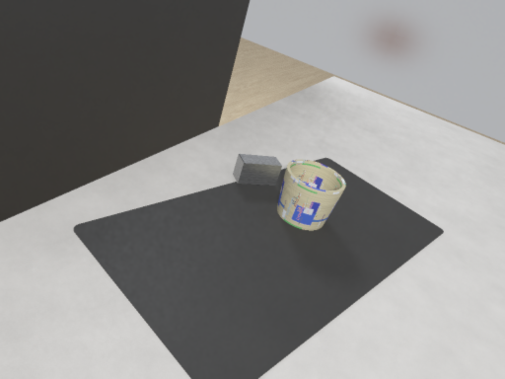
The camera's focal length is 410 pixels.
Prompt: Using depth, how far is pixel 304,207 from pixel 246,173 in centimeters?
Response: 9.4

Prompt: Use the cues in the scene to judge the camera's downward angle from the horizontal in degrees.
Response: 30

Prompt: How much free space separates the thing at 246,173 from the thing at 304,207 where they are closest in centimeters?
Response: 2.8

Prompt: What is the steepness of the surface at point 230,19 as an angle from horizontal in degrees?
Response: 90

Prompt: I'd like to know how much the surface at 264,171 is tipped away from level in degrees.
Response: 90

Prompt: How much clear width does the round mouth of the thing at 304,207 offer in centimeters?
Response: 6.2

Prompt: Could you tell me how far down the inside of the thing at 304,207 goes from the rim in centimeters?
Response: 5.1

